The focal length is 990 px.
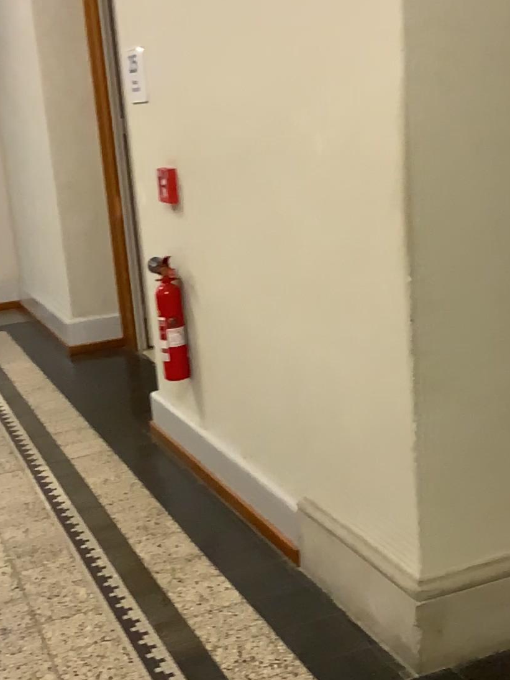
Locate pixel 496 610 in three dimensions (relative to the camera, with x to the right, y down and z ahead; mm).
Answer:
(646, 725, 2666)

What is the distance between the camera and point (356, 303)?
262 centimetres

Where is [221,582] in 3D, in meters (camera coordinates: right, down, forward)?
(-0.11, 0.77, 3.15)

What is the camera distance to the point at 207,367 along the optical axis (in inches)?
151

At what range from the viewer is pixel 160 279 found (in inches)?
158

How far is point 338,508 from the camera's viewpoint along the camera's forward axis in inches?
115

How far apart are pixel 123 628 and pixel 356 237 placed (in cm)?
134

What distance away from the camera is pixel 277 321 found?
10.4ft

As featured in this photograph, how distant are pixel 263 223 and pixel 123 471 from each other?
5.02ft

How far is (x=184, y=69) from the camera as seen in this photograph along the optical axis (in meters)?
3.56

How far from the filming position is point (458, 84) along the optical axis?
2349 millimetres

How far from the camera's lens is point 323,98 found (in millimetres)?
2614

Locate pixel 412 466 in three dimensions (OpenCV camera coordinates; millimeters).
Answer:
(396, 318, 2505)

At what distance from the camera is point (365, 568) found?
110 inches
